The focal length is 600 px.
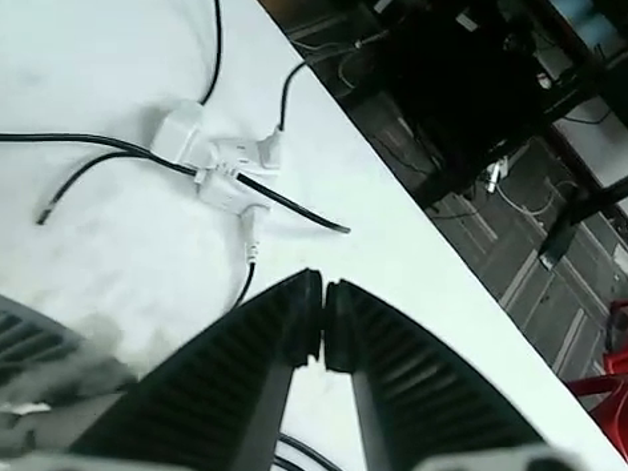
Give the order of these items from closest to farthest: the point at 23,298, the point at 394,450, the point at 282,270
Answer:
the point at 394,450 → the point at 23,298 → the point at 282,270

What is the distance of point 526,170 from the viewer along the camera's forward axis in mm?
1905

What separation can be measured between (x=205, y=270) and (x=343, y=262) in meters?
0.101

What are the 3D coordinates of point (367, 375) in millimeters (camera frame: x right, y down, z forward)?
(9, 22, 99)

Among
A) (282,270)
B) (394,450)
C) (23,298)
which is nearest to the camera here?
(394,450)

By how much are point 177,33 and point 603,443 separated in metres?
0.457

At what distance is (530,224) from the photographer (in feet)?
5.962

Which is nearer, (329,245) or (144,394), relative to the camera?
(144,394)

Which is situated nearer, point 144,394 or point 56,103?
point 144,394

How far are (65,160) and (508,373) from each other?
34.5 cm

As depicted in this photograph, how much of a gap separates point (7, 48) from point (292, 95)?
7.49 inches

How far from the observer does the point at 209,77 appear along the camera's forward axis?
1.404 feet

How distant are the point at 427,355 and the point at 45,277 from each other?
28.0cm

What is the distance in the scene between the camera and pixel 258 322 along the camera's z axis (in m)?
0.110

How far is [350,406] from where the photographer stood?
391 millimetres

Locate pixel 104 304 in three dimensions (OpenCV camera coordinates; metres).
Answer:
(-0.114, 0.037, 0.341)

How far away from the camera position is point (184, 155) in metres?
0.392

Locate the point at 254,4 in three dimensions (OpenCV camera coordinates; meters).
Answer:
(-0.048, -0.185, 0.476)

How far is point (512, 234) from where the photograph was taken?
1764mm

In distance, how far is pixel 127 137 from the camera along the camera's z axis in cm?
38.2

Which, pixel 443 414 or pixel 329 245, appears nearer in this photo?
pixel 443 414

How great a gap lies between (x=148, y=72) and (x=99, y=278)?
0.483 ft

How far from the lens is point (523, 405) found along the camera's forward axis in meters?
0.462
